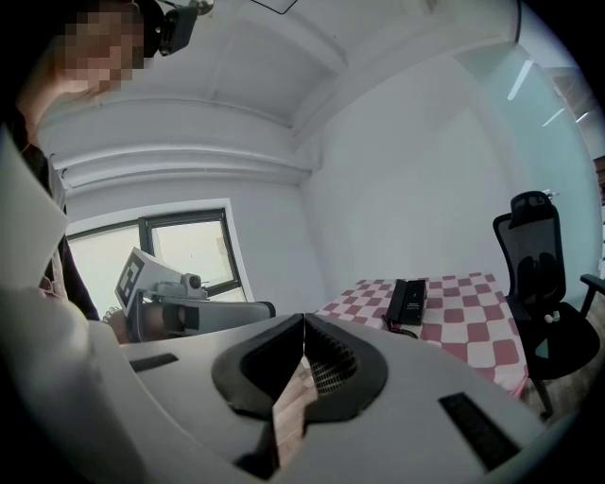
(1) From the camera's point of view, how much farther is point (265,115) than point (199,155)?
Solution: 0.79 m.
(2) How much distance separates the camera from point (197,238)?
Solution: 1.37 m.
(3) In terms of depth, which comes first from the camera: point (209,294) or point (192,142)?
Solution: Point (192,142).
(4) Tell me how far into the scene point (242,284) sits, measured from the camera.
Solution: 1.50 m.
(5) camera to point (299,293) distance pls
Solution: 1.70 m.
